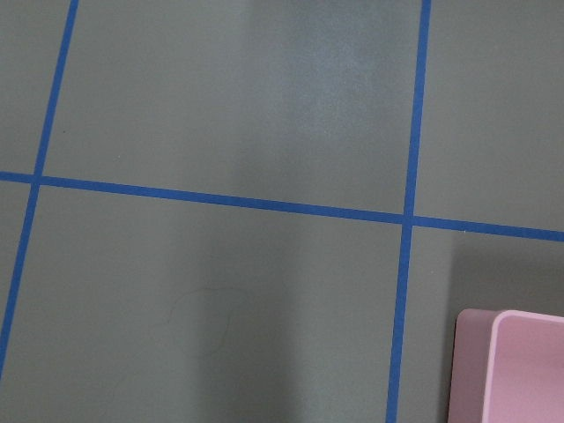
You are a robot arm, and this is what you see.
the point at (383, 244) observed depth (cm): 41.3
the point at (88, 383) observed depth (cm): 41.5
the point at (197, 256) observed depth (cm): 42.4
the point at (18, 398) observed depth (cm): 41.8
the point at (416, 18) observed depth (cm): 44.3
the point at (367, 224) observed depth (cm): 41.7
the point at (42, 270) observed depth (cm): 43.3
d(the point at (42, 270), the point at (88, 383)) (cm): 12.8
